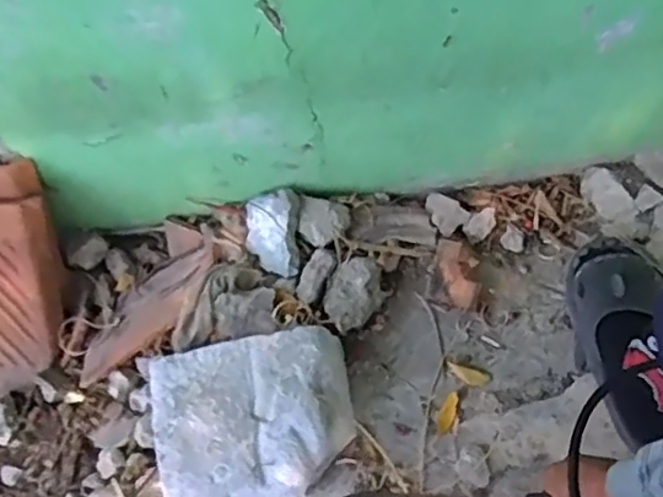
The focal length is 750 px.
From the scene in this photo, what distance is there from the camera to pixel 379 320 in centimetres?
102.3

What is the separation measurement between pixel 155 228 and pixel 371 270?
33.5cm

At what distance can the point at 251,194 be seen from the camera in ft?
3.451

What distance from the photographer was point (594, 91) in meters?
0.859

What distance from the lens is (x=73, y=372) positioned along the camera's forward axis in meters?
1.093

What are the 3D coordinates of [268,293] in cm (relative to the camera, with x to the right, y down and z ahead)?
(-8.0, 6.1, 102.2)

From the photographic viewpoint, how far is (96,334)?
1.098 meters

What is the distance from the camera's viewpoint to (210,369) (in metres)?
0.959

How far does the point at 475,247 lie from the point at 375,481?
1.146 ft

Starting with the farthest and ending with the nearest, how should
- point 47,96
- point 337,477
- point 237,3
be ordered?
point 337,477, point 47,96, point 237,3

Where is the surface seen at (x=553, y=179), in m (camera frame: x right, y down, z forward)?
(0.319, -0.100, 1.046)

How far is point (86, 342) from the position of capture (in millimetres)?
1098

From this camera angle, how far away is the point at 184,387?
0.958 metres

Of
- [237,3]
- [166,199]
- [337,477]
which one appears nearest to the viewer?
[237,3]

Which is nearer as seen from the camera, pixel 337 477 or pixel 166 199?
pixel 337 477

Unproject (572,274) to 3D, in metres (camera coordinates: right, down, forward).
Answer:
(0.319, 0.034, 0.952)

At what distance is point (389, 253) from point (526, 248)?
0.634 ft

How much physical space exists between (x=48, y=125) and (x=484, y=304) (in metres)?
0.571

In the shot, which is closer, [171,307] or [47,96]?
[47,96]

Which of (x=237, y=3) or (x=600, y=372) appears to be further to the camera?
(x=600, y=372)

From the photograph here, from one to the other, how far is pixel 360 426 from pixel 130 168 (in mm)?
434

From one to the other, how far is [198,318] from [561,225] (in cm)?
51.0

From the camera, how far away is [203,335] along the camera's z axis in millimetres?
1015
